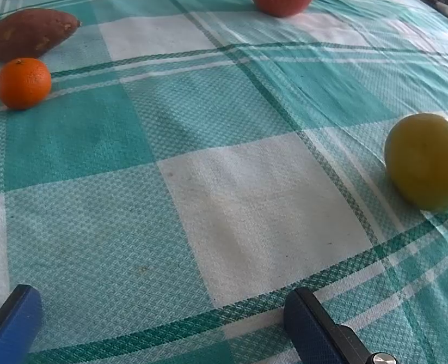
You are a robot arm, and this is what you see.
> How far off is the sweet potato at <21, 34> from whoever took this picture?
The image puts the sweet potato at <21, 34> at a depth of 7.3 inches.
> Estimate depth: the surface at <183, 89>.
Measured from the camera, the surface at <183, 89> is 7.6 inches away.
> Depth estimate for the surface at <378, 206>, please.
The surface at <378, 206> sits 6.2 inches from the camera.
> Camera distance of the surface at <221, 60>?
The surface at <221, 60> has a depth from the camera of 8.8 inches.
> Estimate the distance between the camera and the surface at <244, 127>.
The surface at <244, 127> has a depth from the camera of 7.2 inches.
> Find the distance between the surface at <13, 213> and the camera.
In this image, the depth of the surface at <13, 213> is roughly 4.9 inches.
